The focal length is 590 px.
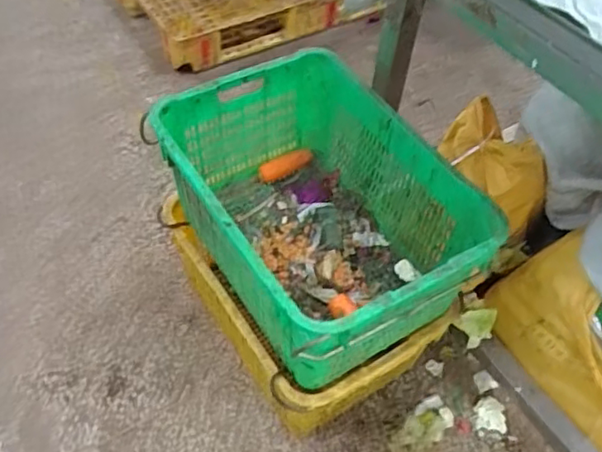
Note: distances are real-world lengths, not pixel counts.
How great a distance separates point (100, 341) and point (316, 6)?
1.424 m

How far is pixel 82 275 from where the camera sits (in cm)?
151.4

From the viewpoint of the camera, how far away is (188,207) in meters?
1.186

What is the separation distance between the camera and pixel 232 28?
80.44 inches

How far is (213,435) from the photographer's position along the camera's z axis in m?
1.307

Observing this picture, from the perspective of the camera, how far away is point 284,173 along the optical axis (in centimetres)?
139.1

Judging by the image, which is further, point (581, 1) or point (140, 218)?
point (140, 218)

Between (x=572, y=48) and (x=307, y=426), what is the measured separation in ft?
3.017

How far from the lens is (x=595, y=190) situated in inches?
52.93

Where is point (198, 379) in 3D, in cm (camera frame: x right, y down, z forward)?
(-23.8, 35.7, 138.0)

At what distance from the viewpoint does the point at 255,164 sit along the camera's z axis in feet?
4.623

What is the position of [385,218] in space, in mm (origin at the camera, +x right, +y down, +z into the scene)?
(188, -16, 1314)

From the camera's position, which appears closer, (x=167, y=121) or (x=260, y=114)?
(x=167, y=121)

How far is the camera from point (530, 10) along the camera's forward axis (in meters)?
0.912

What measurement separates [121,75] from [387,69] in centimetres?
107.2

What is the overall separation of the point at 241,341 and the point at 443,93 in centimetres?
116.5

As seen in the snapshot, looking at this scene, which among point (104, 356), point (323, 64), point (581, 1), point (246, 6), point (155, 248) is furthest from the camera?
point (246, 6)

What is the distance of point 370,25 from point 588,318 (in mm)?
1495

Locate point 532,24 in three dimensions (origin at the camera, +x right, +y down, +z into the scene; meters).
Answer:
(0.357, -0.311, 0.918)

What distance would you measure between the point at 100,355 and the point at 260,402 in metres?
0.397

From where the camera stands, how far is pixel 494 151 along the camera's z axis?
4.476 feet

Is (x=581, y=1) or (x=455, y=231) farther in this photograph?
(x=455, y=231)

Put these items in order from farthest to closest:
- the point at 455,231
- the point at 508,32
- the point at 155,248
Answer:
the point at 155,248, the point at 455,231, the point at 508,32
